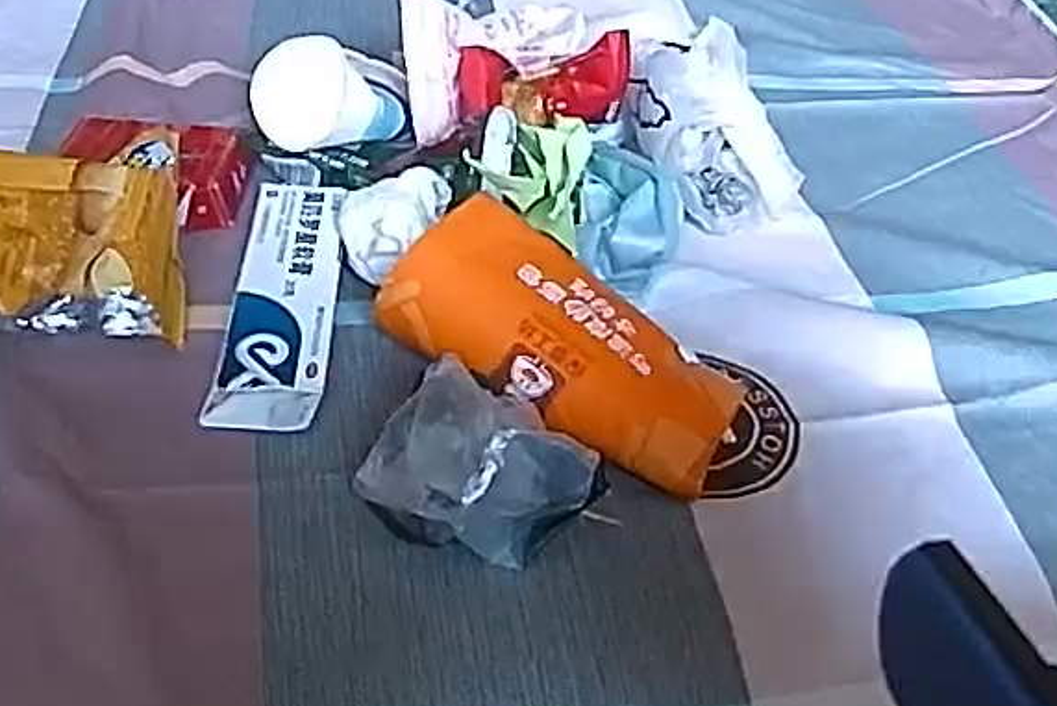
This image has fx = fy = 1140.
[request] Determine whether the grey wad at (480,467) is narrower than 1.4 in. Reply YES or NO.
[reply] NO
[request] If you measured from the camera, would the trash at (443,251) or the grey wad at (480,467) be closer?
[reply] The grey wad sits closer.
[request] Let me know the depth of the orange pack at (552,341).
[reply] 16 in, roughly.
